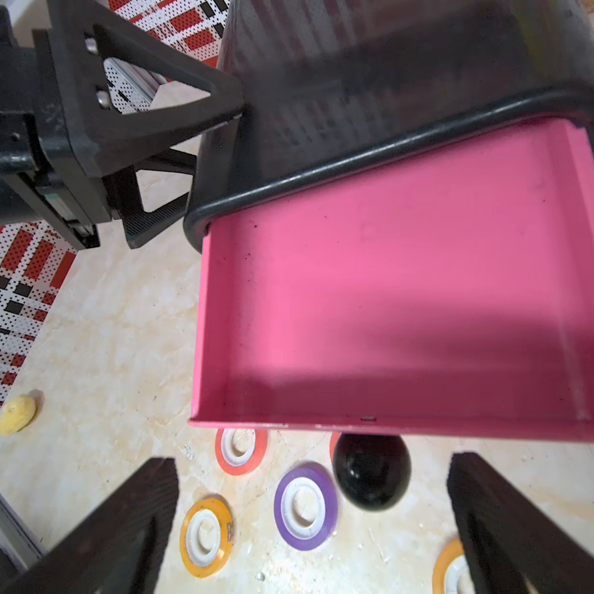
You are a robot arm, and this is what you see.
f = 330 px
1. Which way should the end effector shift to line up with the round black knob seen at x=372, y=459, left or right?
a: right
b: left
a
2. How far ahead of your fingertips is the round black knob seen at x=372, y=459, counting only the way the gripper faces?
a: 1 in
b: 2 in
a
